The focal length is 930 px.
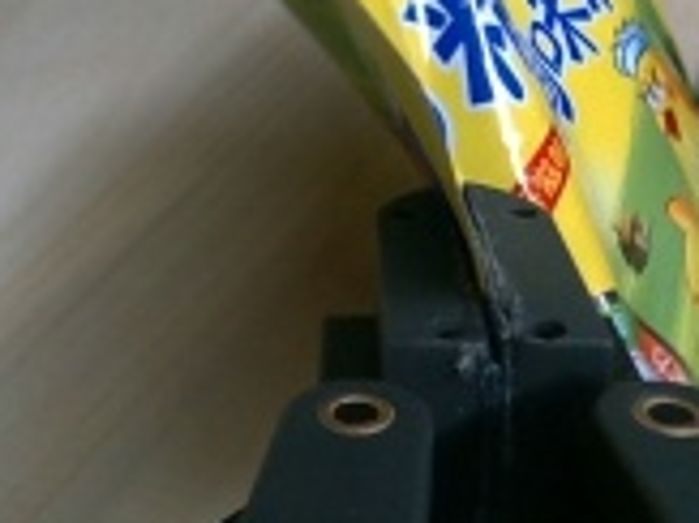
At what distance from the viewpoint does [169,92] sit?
185mm

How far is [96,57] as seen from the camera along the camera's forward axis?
0.593ft

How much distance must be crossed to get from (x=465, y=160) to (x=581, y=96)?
4.4 centimetres

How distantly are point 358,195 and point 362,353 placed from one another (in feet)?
0.34

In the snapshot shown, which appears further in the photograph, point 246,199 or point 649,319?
point 246,199

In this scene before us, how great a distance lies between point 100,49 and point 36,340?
0.06 meters

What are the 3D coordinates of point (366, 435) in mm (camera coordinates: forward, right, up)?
(70, 1, -13)

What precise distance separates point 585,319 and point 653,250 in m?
0.06

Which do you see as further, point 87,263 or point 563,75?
point 87,263

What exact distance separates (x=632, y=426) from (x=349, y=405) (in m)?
0.02

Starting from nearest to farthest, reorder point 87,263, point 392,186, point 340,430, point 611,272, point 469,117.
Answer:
point 340,430 < point 469,117 < point 611,272 < point 87,263 < point 392,186

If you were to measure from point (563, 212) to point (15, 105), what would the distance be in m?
0.10

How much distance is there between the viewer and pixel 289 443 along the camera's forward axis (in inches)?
2.71

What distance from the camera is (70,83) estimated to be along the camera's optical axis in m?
0.18

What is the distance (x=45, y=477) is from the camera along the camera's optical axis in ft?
0.47

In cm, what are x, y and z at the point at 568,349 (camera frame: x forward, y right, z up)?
(7.9, 1.9, -0.7)

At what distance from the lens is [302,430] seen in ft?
0.23

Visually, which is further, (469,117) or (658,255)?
(658,255)

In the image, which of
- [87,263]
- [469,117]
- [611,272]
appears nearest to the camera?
[469,117]

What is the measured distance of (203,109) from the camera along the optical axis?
0.611 ft

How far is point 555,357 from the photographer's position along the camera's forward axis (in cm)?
8.0

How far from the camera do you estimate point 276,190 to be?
18.6cm

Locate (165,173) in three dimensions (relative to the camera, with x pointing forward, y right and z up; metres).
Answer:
(0.177, -0.035, 0.017)
